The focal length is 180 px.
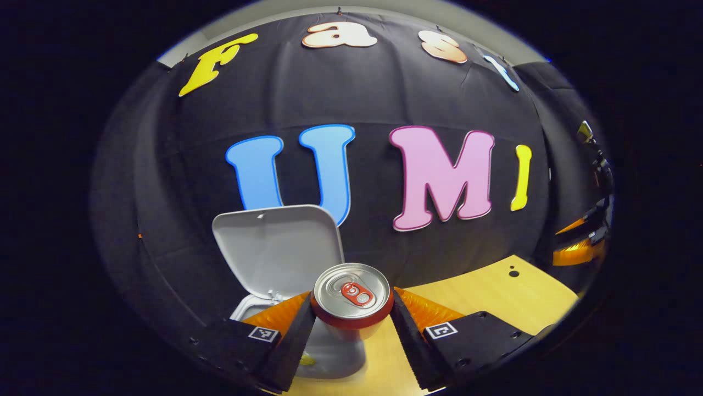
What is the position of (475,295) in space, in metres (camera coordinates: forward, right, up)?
(0.444, 0.465, -0.400)

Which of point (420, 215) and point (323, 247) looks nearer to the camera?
point (323, 247)

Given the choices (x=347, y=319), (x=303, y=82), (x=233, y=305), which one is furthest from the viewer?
(x=233, y=305)

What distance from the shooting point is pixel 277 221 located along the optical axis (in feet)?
0.70

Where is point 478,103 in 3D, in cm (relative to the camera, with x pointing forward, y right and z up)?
(35.9, 40.1, 34.9)

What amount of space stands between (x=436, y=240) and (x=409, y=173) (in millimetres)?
261

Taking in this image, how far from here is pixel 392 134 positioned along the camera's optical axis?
0.39 meters

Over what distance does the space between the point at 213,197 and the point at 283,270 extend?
35.6 cm

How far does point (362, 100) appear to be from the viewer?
0.37 metres

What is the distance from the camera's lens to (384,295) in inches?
4.09

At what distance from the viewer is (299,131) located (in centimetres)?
37.8

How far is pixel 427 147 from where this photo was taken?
394 millimetres

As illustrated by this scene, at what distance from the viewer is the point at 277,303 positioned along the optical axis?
247 millimetres

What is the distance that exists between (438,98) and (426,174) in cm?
25.9

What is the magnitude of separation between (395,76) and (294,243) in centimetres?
50.8

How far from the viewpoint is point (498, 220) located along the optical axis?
478 mm

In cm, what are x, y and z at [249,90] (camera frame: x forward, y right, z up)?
(32.6, -27.8, 34.3)

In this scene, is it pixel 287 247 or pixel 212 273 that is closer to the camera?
pixel 287 247

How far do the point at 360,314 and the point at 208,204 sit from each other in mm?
534

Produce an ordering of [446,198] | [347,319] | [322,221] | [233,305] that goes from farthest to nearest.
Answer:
1. [233,305]
2. [446,198]
3. [322,221]
4. [347,319]

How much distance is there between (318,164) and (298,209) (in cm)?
22.0

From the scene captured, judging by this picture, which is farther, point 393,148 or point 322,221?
point 393,148

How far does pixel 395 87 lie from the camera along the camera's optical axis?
0.36 meters
